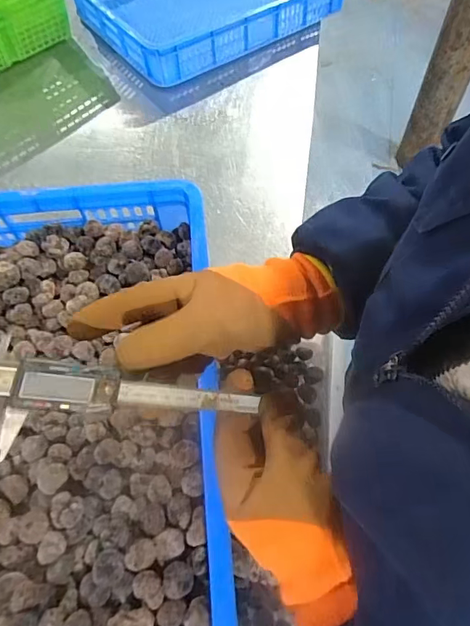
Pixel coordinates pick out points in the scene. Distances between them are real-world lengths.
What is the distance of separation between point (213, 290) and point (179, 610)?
0.28 meters

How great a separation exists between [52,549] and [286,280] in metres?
0.33

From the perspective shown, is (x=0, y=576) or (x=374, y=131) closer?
(x=0, y=576)

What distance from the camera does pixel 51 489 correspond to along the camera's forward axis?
1.593ft

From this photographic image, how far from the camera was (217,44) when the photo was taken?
3.215ft

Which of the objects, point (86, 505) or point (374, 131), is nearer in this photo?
point (86, 505)

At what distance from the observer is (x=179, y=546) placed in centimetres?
45.6

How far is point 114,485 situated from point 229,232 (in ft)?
1.49

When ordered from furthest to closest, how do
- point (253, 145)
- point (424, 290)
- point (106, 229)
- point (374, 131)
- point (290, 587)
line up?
1. point (374, 131)
2. point (253, 145)
3. point (106, 229)
4. point (290, 587)
5. point (424, 290)

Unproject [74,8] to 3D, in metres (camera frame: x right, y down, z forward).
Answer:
(-0.363, -0.710, 1.013)

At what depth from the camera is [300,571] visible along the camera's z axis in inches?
11.87

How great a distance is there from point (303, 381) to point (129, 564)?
305 millimetres

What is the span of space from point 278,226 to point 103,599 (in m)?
0.57

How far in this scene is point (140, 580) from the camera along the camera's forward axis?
1.428 feet

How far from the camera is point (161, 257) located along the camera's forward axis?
587 millimetres

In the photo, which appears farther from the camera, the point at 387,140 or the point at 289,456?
the point at 387,140

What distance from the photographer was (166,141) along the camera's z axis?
89.3cm

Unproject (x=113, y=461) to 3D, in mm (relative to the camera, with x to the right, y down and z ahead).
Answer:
(-116, 142, 496)

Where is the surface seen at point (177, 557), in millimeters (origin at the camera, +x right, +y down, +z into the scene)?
(-47, 216, 451)

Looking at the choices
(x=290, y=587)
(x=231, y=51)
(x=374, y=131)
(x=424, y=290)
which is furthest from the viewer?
(x=374, y=131)

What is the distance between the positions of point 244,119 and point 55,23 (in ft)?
1.63

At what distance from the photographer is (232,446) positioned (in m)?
0.35

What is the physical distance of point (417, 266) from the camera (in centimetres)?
22.1
